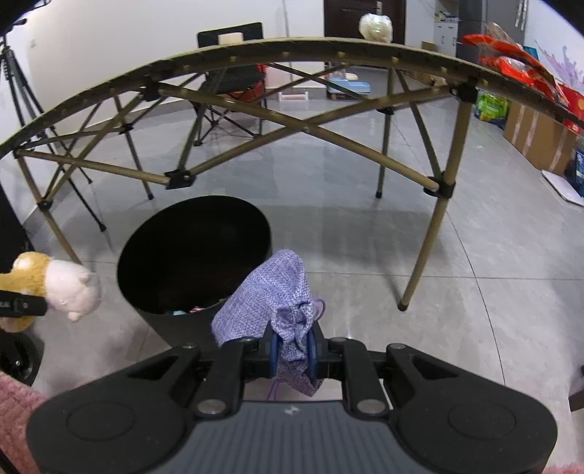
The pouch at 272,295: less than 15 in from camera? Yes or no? Yes
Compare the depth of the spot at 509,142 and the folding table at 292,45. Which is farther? The spot at 509,142
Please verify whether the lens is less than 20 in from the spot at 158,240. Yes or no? Yes
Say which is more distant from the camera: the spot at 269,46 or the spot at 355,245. The spot at 355,245
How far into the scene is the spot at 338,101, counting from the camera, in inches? 64.4 in
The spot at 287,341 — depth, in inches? 4.8 in
